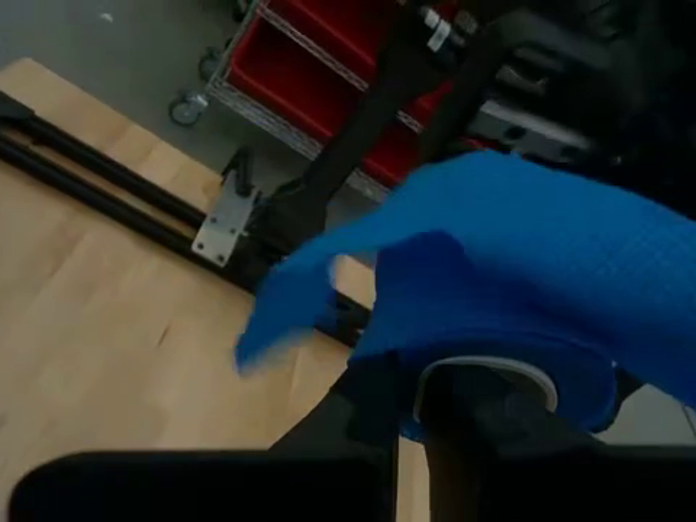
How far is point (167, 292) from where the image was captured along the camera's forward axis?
0.58 m

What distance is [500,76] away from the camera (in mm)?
135

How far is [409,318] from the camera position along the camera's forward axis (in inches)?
3.68

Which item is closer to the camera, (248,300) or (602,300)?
(602,300)

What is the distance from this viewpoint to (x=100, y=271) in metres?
0.54

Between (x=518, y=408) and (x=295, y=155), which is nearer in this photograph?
(x=518, y=408)

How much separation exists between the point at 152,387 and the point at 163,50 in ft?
6.66

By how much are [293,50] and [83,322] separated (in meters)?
1.66

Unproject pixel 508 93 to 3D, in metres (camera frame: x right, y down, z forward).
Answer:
(0.048, -0.050, 0.138)

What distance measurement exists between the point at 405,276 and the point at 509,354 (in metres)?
0.03

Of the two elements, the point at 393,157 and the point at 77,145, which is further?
the point at 393,157

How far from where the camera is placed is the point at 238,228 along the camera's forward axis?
67.5 centimetres

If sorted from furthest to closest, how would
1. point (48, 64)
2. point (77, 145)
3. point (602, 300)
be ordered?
1. point (48, 64)
2. point (77, 145)
3. point (602, 300)

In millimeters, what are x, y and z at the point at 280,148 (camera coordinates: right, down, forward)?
(-308, -517, 2178)

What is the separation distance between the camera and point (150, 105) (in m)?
1.87

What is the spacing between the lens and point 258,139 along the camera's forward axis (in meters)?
2.15

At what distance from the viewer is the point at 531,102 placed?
0.460ft

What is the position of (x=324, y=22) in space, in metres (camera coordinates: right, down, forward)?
(-0.082, -0.830, 1.636)

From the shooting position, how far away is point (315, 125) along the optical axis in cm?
186.6

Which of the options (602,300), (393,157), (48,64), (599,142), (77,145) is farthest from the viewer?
(393,157)

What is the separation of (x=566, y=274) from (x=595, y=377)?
23 millimetres

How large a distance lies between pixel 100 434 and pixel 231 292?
238 mm
